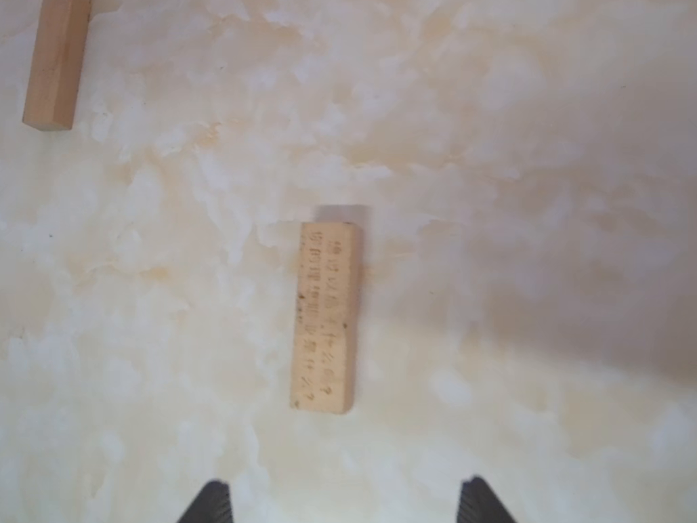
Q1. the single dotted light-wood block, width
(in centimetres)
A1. About 2.8 cm

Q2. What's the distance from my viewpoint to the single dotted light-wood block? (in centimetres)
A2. About 19.9 cm

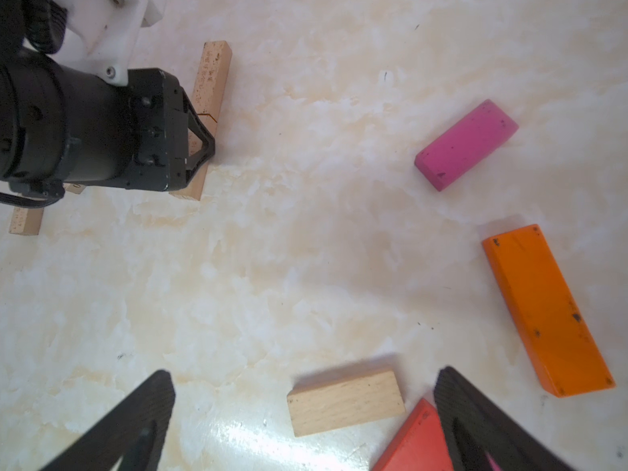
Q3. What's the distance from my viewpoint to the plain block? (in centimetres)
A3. About 18.0 cm

